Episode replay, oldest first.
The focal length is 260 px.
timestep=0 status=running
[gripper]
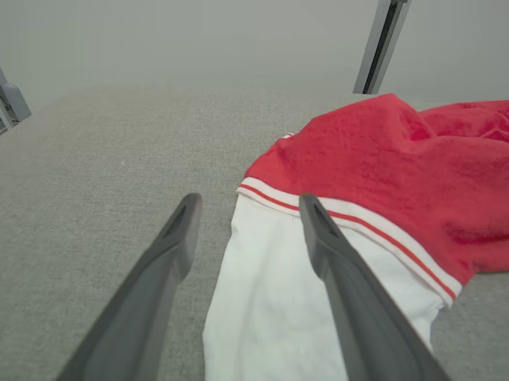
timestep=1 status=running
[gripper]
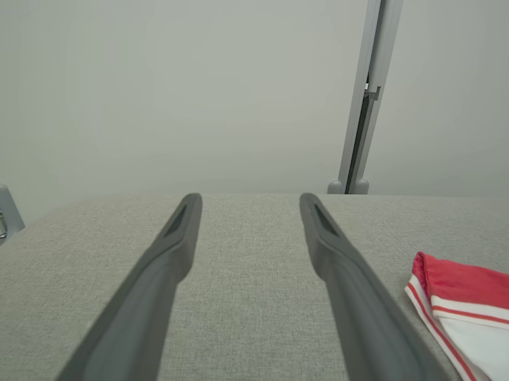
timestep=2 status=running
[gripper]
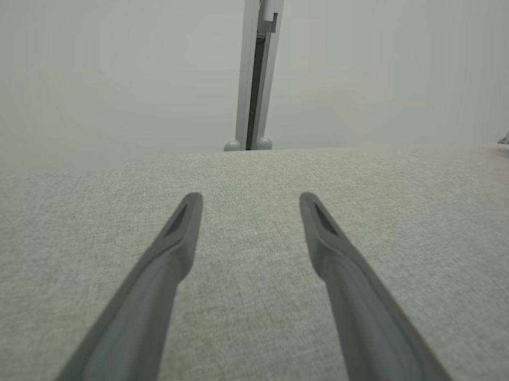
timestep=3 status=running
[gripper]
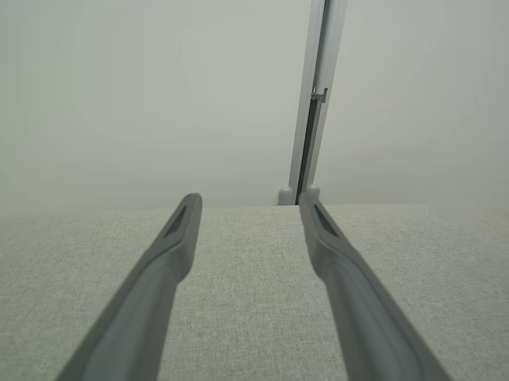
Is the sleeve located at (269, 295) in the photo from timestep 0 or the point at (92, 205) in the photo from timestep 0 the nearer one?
the sleeve located at (269, 295) in the photo from timestep 0
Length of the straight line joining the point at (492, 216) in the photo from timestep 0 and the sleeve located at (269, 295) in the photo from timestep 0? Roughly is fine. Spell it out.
sixteen centimetres
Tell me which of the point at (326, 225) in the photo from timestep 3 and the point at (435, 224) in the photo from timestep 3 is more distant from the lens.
the point at (435, 224) in the photo from timestep 3
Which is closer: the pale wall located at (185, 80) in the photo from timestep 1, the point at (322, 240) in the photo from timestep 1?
the point at (322, 240) in the photo from timestep 1
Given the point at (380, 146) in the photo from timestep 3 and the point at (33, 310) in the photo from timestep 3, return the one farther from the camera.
the point at (380, 146) in the photo from timestep 3
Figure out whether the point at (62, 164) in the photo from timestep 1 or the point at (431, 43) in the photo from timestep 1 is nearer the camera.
the point at (431, 43) in the photo from timestep 1
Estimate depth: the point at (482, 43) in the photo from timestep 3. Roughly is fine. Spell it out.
sixty-three centimetres
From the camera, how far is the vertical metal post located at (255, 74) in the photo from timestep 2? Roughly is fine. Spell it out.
fifty-nine centimetres
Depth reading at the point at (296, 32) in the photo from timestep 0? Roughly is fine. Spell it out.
sixty-six centimetres
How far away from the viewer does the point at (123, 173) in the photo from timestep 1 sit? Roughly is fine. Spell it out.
seventy-nine centimetres
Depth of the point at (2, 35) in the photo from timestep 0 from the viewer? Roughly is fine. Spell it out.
seventy centimetres
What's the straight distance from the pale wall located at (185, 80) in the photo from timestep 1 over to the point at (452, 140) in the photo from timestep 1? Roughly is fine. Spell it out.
seventy-seven centimetres
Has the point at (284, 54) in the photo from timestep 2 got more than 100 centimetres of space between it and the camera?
no
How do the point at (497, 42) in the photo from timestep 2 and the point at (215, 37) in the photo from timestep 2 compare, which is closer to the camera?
the point at (215, 37) in the photo from timestep 2
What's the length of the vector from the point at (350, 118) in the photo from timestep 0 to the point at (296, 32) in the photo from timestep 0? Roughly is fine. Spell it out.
fifty-seven centimetres
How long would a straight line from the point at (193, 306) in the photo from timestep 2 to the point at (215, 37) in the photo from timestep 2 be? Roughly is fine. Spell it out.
fifty-three centimetres
